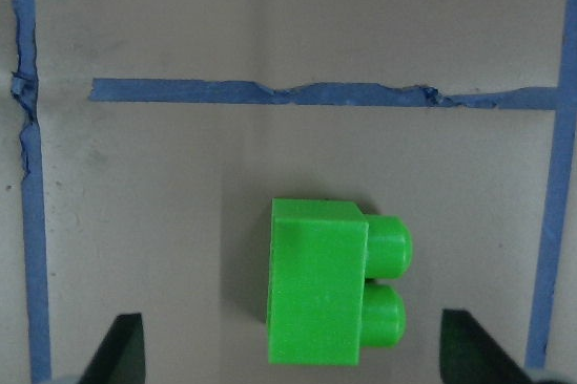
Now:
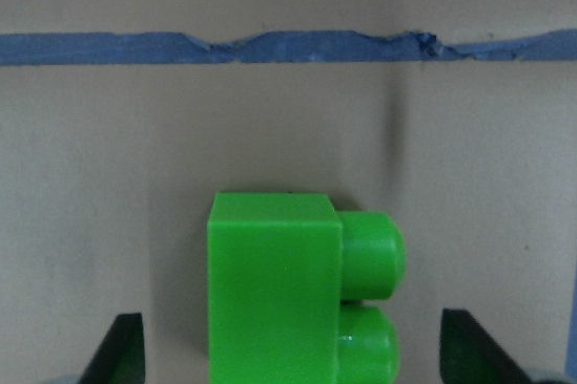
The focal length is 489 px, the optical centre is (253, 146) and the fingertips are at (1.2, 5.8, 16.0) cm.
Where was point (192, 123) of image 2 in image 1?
[258, 146]
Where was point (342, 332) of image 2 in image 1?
[364, 302]
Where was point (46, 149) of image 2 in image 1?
[150, 162]
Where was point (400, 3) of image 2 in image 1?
[412, 65]
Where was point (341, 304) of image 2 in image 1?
[365, 283]
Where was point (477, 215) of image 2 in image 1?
[464, 220]
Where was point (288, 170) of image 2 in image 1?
[327, 182]
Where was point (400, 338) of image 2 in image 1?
[405, 311]
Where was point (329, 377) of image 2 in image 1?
[354, 334]
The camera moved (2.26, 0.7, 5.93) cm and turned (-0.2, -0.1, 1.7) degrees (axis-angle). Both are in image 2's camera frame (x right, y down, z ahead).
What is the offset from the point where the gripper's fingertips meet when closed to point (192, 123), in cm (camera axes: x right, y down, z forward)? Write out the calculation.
In image 1: (258, 146)
Lens distortion: small
With the camera's turn undone = (258, 146) rotated by (0.2, 0.1, -1.7) degrees = (259, 144)
Shift in x = 259 - 192 = 67 px
Pixels from centre = 259 - 253 = 6 px
Depth = (focal length * move right - pixels from centre * move ahead) / shift = (489 * 2.26 - 6 * 5.93) / 67 = (1105.14 - 35.58) / 67 = 1069.56 / 67 = 16.0 cm
Right of the camera = (x - centre x) * depth / focal length = (192 - 253) * 16.0 / 489 = -2.0 cm
Down from the camera = (y - centre y) * depth / focal length = (123 - 146) * 16.0 / 489 = -0.8 cm
Offset = (right, down, depth) - fingertips = (-2.0, -0.8, 16.0) - (1.2, 5.8, 16.0) = (-3.2, -6.6, 0.0) cm
Would the fingertips close on that exact spot? no
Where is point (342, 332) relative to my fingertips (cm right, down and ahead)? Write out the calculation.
In image 1: (364, 302)
Lens distortion: small
With the camera's turn undone = (364, 302) rotated by (0.2, 0.1, -1.7) degrees = (369, 297)
Shift in y = 297 - 332 = -35 px
Pixels from centre = 297 - 146 = 151 px
Depth = (focal length * move down - pixels from centre * move ahead) / shift = (489 * 0.7 - 151 * 5.93) / (-35) = (342.3 - 895.43) / (-35) = -553.13 / (-35) = 15.8 cm
Right of the camera = (x - centre x) * depth / focal length = (342 - 253) * 15.8 / 489 = 2.9 cm
Down from the camera = (y - centre y) * depth / focal length = (332 - 146) * 15.8 / 489 = 6.0 cm
Offset = (right, down, depth) - fingertips = (2.9, 6.0, 15.8) - (1.2, 5.8, 16.0) = (1.7, 0.2, -0.2) cm
Would the fingertips close on that exact spot? yes
